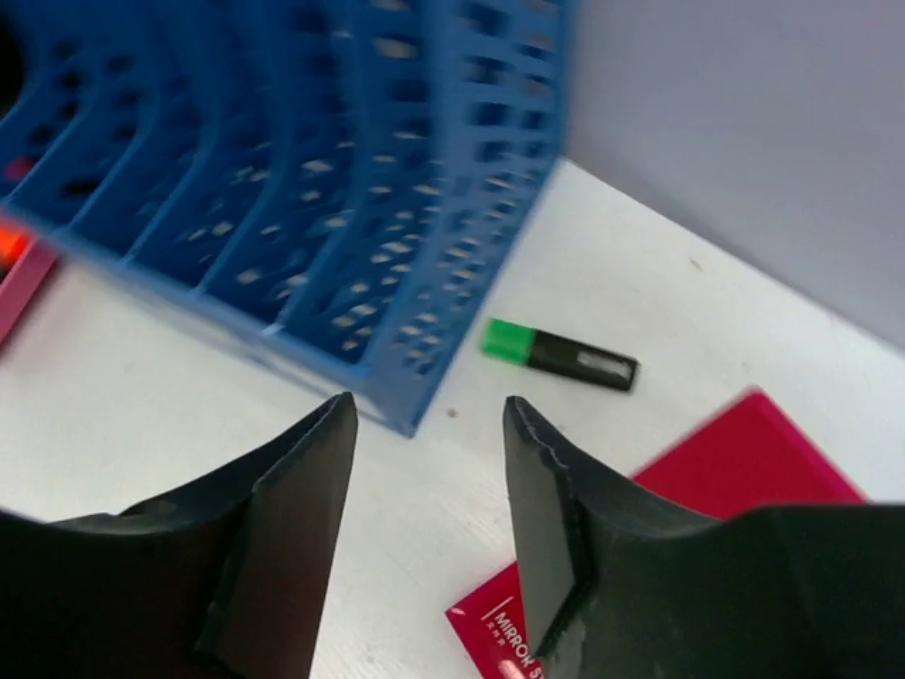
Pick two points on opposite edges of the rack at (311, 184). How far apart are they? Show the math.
Physical size ≈ 32.3 cm
Edge pixels: (17, 218), (526, 218)
Apparent size = 526 - 17 = 509 px
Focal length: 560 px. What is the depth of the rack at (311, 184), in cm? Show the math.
Distance from the camera = focal length * physical size / apparent size = 560 * 32.3 / 509 = 35.5 cm
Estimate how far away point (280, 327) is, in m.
0.278
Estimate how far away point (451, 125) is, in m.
0.254
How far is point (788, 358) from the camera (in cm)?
37.0
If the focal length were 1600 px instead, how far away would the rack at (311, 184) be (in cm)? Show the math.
Distance from the camera = focal length * physical size / apparent size = 1600 * 32.3 / 509 = 101.5 cm
